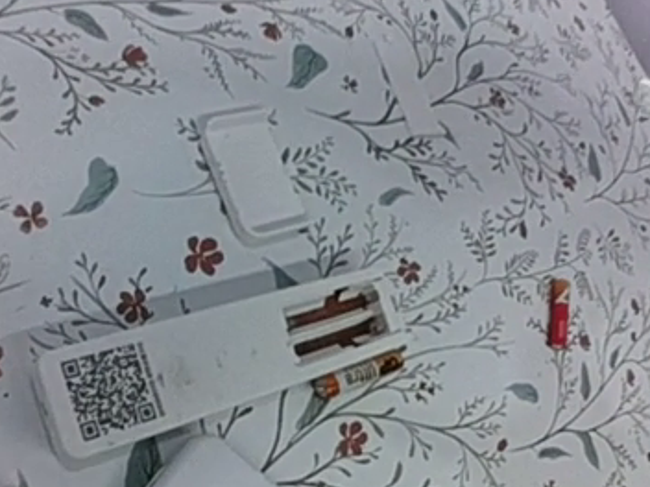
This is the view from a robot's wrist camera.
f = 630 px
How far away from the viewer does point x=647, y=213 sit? Relative to the camera, point x=647, y=213 sits at a depth of 47.3 cm.
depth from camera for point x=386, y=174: As far as I can tell, point x=386, y=174 is 31.3 cm from the camera.
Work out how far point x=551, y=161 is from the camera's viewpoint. From the lens, point x=551, y=161 is about 40.8 cm away.
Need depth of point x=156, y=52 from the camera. The camera depth at point x=156, y=52 is 26.2 cm.
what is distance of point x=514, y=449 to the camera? The camera depth at point x=514, y=449 is 29.9 cm.
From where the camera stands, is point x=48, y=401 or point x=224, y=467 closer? Looking at point x=48, y=401 and point x=224, y=467, the camera sits closer to point x=48, y=401.
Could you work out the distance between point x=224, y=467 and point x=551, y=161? The estimated distance from point x=551, y=161 to point x=224, y=467 is 31.0 cm.
